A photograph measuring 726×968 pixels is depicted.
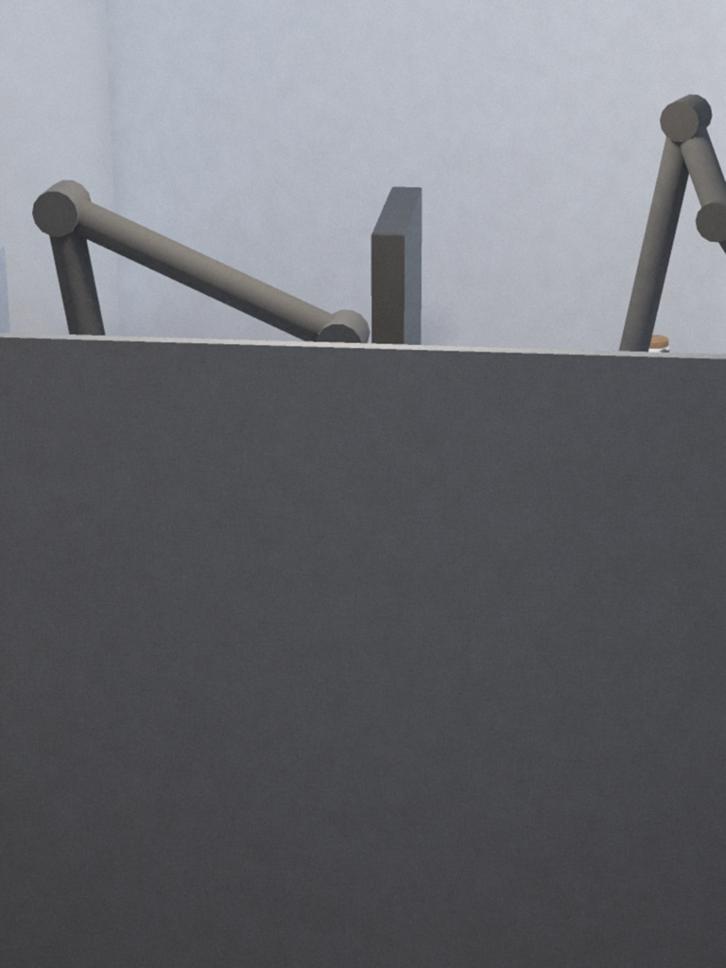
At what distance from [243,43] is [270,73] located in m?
0.144

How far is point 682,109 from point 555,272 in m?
2.803

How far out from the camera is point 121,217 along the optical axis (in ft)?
10.667

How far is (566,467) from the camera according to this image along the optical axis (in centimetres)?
274.8

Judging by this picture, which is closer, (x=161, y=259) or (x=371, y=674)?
(x=371, y=674)

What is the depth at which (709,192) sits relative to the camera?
3.235 meters

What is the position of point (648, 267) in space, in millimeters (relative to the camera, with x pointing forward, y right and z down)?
(3355, 455, -345)

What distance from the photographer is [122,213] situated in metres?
7.301

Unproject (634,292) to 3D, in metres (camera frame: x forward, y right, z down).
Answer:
(3.385, 0.436, -0.307)

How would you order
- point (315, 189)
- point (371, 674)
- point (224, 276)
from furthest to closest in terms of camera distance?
point (315, 189) > point (224, 276) > point (371, 674)

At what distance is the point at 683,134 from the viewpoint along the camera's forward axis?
127.85 inches

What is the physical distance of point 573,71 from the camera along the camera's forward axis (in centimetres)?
580.4

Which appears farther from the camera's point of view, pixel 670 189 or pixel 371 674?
pixel 670 189

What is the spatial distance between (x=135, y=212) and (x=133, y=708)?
4.505 m

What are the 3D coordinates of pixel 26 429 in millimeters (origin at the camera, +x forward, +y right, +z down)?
(2813, -448, -72)

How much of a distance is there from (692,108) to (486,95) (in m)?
2.867

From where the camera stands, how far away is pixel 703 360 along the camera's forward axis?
2676 millimetres

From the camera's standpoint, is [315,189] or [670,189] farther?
[315,189]

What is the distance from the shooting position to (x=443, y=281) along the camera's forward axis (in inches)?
249.80

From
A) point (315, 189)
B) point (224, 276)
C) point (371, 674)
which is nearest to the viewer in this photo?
point (371, 674)

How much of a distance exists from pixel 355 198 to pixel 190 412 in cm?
381.6

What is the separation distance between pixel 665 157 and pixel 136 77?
13.316 feet

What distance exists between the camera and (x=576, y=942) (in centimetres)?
300.1
